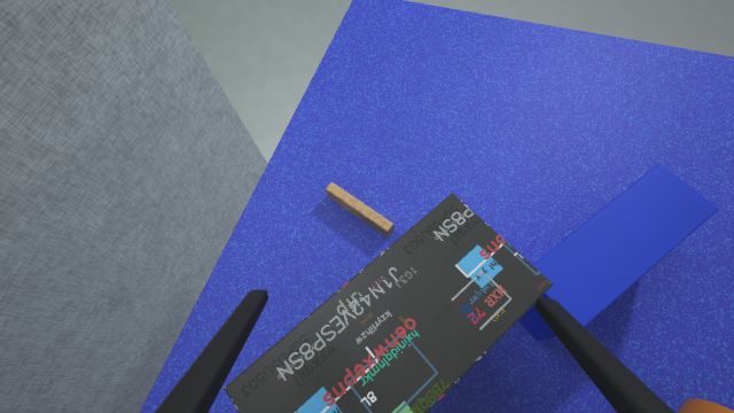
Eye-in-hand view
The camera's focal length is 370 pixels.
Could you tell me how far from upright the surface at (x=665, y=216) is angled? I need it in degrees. 90 deg
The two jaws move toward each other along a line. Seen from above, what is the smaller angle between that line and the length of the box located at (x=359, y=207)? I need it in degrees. 36 deg
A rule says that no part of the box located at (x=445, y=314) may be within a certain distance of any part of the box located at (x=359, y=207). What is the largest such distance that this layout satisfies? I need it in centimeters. 5 cm
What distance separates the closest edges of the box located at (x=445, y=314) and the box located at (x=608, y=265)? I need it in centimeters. 3 cm
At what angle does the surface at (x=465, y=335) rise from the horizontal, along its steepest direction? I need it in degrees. 0 deg
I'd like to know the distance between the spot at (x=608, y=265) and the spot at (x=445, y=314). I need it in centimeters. 15 cm
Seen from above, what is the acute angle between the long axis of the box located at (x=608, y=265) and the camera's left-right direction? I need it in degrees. 36 deg
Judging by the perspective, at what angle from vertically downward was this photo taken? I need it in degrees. 25 deg
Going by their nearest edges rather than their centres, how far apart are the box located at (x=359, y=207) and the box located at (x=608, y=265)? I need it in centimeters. 10 cm
